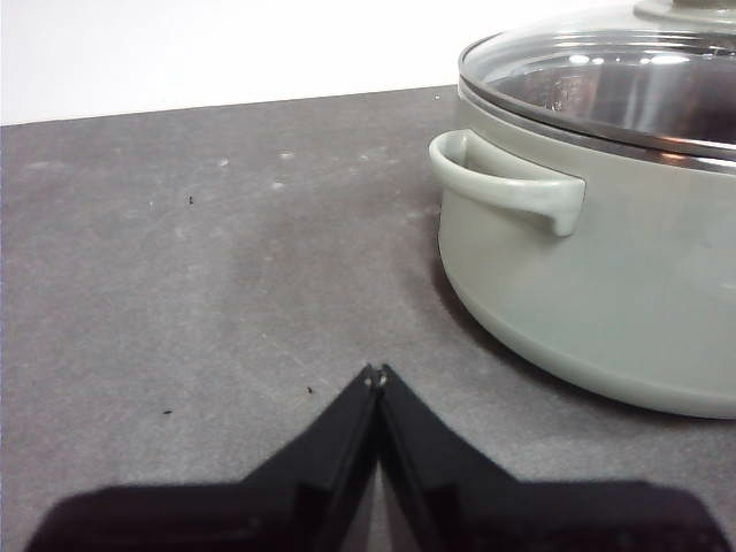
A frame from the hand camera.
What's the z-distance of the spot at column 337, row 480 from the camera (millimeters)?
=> approximately 79 millimeters
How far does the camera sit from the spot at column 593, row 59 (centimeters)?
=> approximately 35.3 centimeters
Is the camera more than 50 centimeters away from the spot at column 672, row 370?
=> no
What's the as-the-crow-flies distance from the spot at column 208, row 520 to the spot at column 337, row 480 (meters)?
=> approximately 0.029 meters
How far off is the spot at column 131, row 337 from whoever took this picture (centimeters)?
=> approximately 31.3 centimeters
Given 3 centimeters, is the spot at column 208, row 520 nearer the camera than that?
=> no
